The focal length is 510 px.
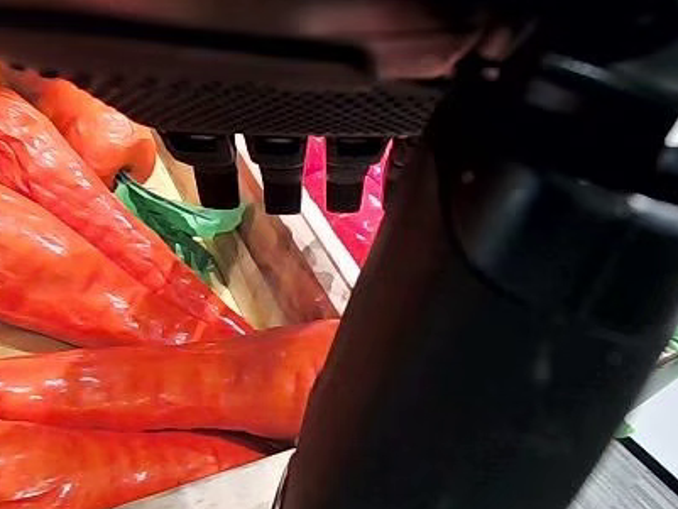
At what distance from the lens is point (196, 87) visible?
0.064 meters

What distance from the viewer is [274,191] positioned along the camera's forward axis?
164 mm

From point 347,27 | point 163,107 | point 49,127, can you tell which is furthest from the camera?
point 49,127

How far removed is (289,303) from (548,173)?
17.5 cm

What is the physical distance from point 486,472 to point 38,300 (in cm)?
14.0

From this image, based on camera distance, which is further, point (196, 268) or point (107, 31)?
point (196, 268)

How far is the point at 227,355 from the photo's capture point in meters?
0.155

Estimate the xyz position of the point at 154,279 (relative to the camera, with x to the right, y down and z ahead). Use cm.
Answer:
(-6.4, 0.9, 17.7)

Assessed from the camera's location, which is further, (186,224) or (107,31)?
(186,224)

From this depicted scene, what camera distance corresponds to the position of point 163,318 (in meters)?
0.169

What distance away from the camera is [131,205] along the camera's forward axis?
0.211m

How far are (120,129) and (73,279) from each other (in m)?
0.085

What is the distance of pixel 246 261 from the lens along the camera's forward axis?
0.751 feet

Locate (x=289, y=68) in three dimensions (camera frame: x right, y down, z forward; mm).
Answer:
(-5, -20, 55)

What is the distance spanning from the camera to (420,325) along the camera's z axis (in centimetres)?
5.5

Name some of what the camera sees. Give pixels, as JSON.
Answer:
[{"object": "carrots", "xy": [80, 396]}]

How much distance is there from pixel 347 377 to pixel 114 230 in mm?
143

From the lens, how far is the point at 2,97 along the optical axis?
0.556ft
